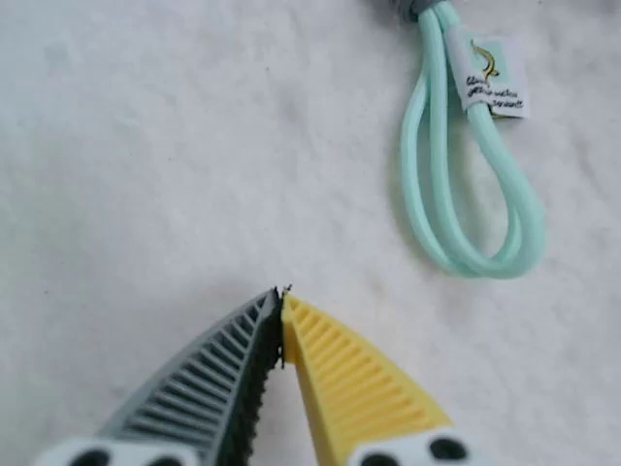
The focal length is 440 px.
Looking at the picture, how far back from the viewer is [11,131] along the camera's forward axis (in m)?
0.17

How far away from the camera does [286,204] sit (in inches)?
6.02

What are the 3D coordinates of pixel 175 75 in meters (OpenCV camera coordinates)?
(-0.051, -0.060, 0.165)

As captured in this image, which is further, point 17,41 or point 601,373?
point 17,41

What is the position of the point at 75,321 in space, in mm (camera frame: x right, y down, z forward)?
(-82, 30, 154)

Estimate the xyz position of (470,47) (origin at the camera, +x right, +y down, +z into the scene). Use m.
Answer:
(0.054, -0.064, 0.149)

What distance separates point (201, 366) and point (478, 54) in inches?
5.29

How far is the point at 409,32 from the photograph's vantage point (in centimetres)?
15.8

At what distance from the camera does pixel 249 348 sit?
10.4cm

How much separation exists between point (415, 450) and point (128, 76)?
6.27 inches

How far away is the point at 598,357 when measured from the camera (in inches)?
5.23

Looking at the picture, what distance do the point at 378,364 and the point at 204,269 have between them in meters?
0.08

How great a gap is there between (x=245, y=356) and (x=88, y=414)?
8.0cm

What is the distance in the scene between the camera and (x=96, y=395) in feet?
0.49

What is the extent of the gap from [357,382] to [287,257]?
62 millimetres

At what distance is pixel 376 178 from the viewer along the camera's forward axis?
0.495 ft

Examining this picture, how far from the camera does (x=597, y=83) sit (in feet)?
0.48

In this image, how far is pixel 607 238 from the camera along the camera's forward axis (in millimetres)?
135

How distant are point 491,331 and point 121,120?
14.9 cm
